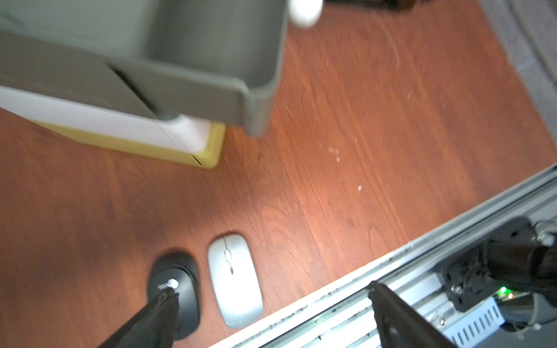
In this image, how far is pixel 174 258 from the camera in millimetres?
254

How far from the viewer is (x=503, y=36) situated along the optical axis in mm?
440

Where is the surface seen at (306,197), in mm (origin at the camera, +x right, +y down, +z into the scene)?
(44, 35, 311)

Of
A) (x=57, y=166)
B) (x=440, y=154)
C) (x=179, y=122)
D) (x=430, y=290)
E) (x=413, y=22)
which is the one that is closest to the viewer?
(x=179, y=122)

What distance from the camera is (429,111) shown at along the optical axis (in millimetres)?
377

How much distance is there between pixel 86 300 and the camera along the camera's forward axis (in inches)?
9.70

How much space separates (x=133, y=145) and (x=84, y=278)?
17.5cm

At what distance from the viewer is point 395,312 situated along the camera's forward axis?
7.5 centimetres

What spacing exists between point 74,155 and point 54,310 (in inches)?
7.36

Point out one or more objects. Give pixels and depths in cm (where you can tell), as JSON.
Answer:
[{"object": "counter", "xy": [366, 134], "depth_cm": 34.8}, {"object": "black mouse", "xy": [186, 273], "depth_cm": 24.4}, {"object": "silver mouse", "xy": [234, 282], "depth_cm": 25.2}, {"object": "drawer", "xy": [257, 103]}]

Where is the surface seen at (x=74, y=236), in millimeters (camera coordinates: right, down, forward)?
(-270, 77, 258)

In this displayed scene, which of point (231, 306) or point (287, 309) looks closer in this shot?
point (231, 306)

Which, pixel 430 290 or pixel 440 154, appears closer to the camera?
pixel 430 290

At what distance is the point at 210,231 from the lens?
28.2 cm

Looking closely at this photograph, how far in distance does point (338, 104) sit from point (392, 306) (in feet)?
1.064

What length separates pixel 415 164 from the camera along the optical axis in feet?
1.153

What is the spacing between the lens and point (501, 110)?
1.319 feet

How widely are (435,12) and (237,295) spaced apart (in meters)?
0.622
